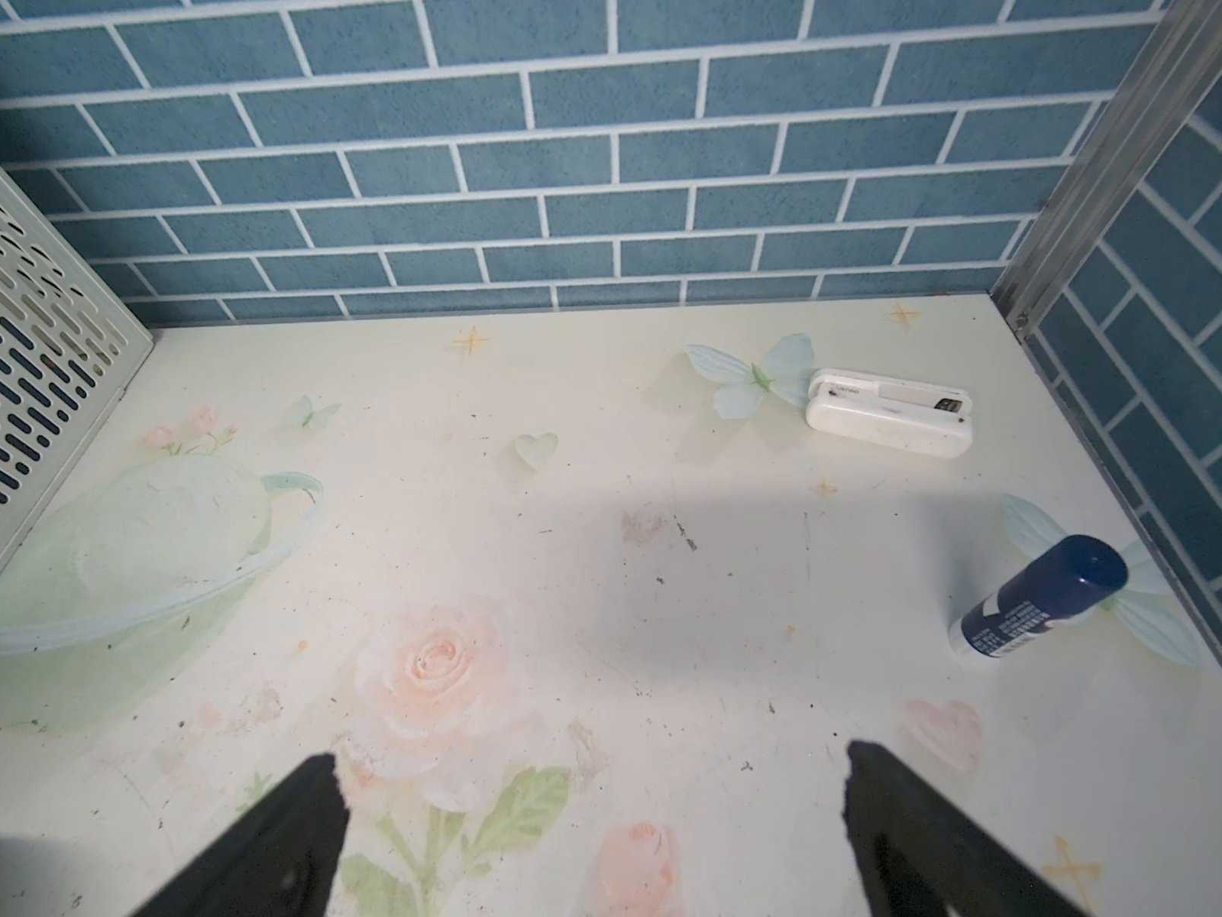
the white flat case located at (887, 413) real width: 4.7 cm
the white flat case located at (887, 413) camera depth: 36.0 cm
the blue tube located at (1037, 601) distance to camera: 23.9 cm
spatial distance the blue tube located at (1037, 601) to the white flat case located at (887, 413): 15.4 cm
